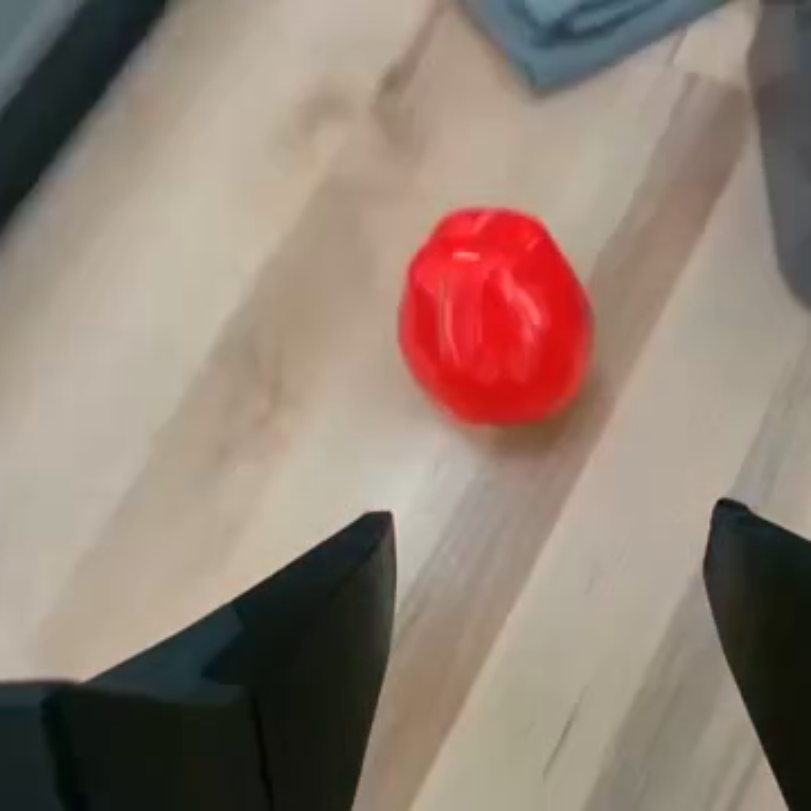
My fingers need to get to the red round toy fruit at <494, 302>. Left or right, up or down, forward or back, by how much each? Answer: 0.6 centimeters left, 1.7 centimeters up and 9.2 centimeters forward
